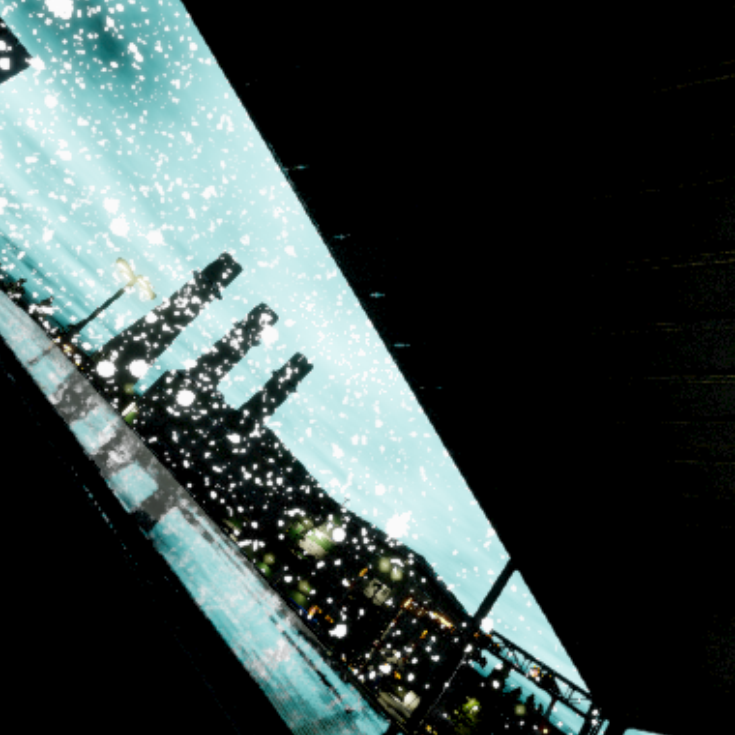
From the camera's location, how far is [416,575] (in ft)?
235

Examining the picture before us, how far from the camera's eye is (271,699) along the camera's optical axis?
2.37 meters

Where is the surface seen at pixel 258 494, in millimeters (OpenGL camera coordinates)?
(-12008, -14352, -73824)

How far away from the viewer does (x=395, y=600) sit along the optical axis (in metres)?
69.6

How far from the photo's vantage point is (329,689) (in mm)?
3570

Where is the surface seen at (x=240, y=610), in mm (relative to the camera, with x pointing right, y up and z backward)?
(-647, -1282, -3452)

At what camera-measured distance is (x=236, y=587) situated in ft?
13.3

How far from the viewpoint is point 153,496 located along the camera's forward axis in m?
4.57

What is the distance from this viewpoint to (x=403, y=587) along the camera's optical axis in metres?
70.0

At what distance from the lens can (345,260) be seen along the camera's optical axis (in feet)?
12.6

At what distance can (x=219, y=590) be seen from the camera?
135 inches
